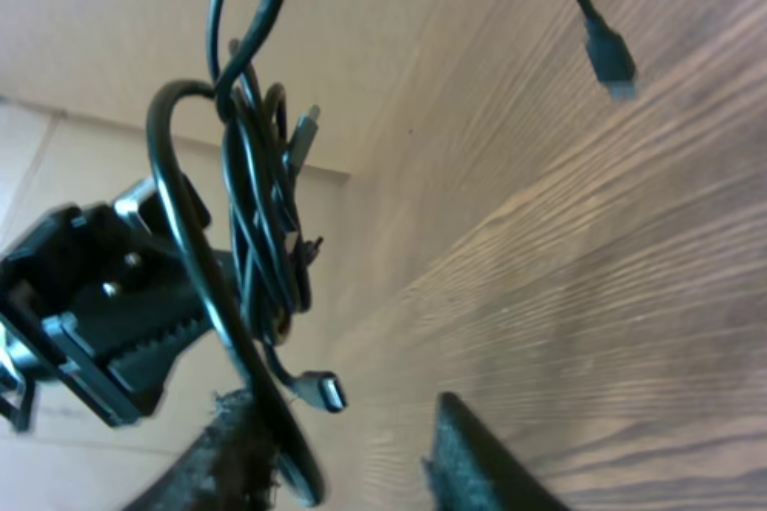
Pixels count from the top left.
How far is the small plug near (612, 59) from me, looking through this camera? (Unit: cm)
28.6
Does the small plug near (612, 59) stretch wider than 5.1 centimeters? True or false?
false
